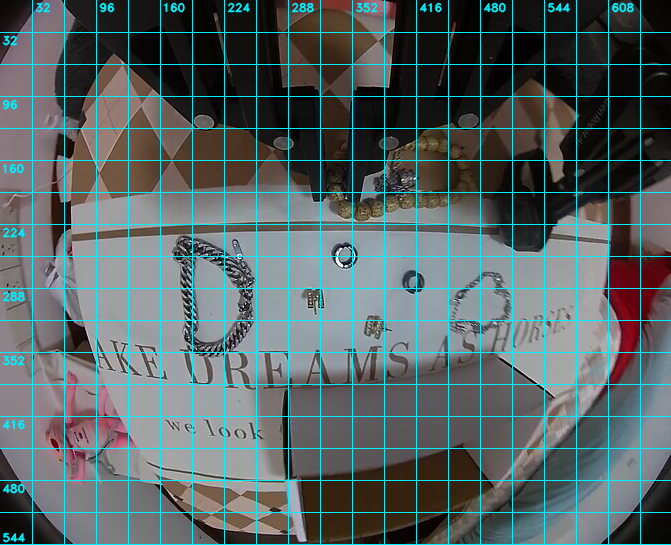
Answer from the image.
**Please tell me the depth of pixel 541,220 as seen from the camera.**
approximately 11.9 centimetres

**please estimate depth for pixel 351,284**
approximately 14.7 centimetres

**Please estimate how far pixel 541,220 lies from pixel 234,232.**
approximately 18.0 centimetres

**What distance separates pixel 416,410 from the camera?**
approximately 13.2 centimetres

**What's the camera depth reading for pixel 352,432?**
approximately 11.6 centimetres

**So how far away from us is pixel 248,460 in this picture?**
approximately 16.0 centimetres

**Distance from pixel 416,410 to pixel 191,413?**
approximately 15.7 centimetres

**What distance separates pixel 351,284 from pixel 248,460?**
approximately 17.6 centimetres

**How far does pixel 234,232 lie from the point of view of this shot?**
approximately 13.1 centimetres

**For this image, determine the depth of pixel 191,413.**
approximately 14.5 centimetres

